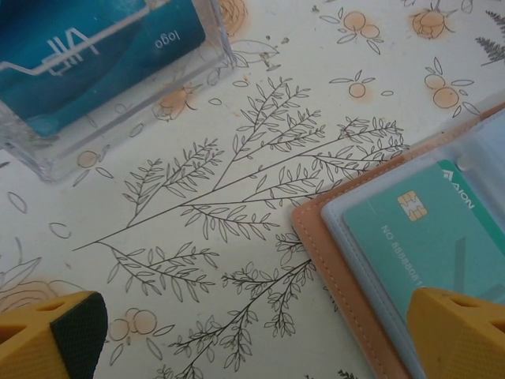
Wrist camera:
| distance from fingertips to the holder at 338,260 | 4.6 cm |
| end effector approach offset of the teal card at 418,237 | 3.2 cm |
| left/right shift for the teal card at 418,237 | right: 6.4 cm |
